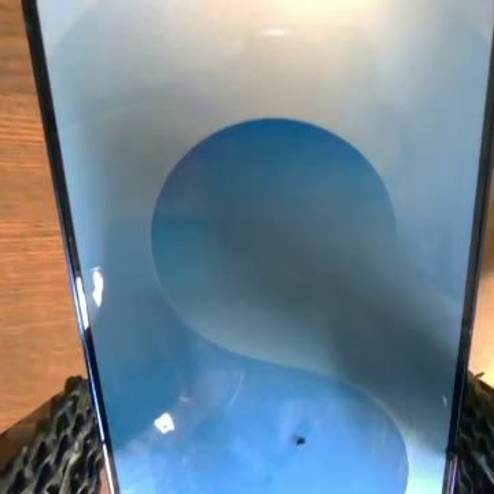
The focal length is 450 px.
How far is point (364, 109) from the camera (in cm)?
7.9
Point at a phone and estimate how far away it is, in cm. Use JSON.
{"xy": [271, 125], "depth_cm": 7.9}
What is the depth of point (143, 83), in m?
0.08
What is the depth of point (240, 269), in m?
0.09
